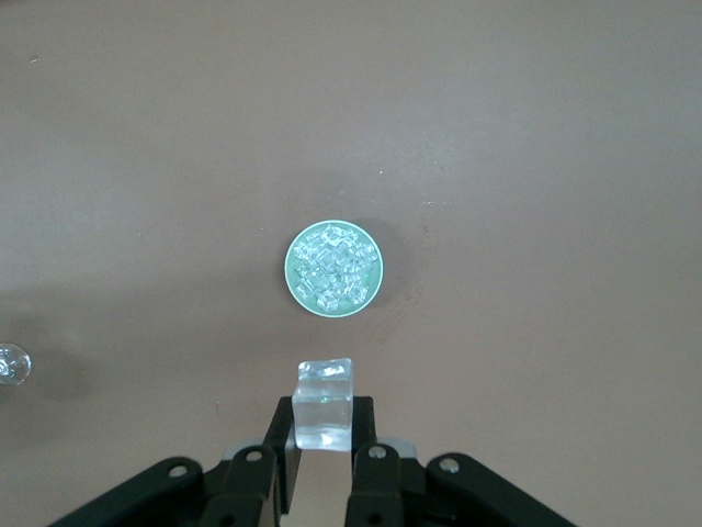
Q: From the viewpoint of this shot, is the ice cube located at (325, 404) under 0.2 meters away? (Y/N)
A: Y.
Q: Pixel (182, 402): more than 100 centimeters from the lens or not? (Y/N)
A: N.
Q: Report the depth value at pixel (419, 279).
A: The camera is 63.3 centimeters from pixel (419, 279).
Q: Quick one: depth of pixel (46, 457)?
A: 68.2 centimeters, roughly.
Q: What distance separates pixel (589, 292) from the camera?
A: Close to 63.3 centimeters.
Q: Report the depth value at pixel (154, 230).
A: Somewhere near 62.6 centimeters.
